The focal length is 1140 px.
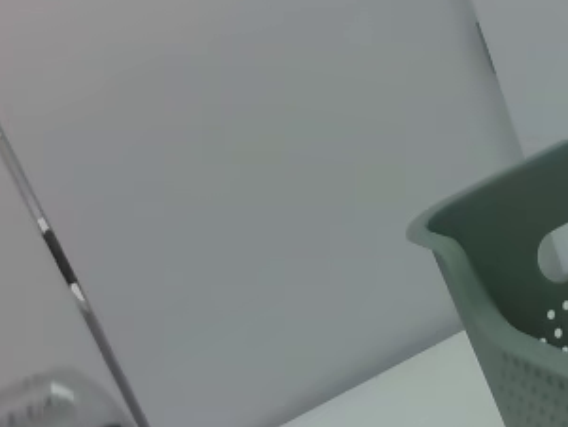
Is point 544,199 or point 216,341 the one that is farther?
point 216,341

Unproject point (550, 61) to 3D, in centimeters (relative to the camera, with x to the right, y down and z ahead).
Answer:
(20.1, -11.6, 85.5)

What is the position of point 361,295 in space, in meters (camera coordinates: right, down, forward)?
(0.063, 0.068, 0.942)

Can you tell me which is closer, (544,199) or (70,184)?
(544,199)

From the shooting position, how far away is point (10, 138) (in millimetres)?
862

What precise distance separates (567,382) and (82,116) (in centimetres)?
53.8

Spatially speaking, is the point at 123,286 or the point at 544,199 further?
the point at 123,286

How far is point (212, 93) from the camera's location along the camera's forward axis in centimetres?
89.1

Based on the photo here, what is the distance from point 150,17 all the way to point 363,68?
0.170 metres

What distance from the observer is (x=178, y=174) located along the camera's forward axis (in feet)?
2.933

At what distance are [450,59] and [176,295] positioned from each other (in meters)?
0.292

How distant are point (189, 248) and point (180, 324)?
0.060 m

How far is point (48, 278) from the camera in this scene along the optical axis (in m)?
0.882

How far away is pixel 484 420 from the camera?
77.0 cm

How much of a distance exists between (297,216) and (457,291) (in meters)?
0.444

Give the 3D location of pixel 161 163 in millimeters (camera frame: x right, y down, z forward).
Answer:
(-92, -38, 890)

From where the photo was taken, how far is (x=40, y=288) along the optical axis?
88.2cm

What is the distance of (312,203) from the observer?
922mm

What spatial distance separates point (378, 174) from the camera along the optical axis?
93.3cm

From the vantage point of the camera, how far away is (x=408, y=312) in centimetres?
95.4

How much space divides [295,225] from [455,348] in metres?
0.165
